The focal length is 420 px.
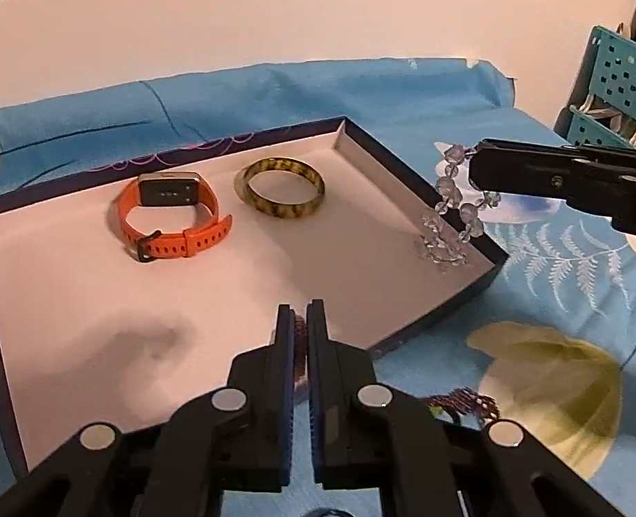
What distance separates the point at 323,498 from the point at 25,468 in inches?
5.08

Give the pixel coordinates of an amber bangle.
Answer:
(284, 188)

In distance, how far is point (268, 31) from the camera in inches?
13.95

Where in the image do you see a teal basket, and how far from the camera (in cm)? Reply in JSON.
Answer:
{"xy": [623, 87], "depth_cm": 72.9}

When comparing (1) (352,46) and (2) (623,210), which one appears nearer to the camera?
(2) (623,210)

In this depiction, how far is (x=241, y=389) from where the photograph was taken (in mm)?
86

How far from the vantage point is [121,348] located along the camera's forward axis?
20.1cm

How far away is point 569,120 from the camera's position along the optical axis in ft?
2.913

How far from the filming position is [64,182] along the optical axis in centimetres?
23.8

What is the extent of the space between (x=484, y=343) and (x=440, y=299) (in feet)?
0.137

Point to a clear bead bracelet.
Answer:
(451, 214)

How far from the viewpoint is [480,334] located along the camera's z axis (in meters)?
0.255

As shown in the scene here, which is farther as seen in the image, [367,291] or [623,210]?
[367,291]

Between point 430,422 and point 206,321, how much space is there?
171 millimetres

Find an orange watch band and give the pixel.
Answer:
(173, 217)

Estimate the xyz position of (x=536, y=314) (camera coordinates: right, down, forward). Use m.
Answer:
(0.155, 0.044, 0.273)

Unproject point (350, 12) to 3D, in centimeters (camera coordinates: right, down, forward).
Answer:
(3.6, -25.4, 38.8)

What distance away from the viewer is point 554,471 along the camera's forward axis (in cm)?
6.0

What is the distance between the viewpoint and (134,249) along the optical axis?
24.6 centimetres

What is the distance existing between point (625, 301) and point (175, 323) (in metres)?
0.348

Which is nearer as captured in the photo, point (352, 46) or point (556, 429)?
point (556, 429)
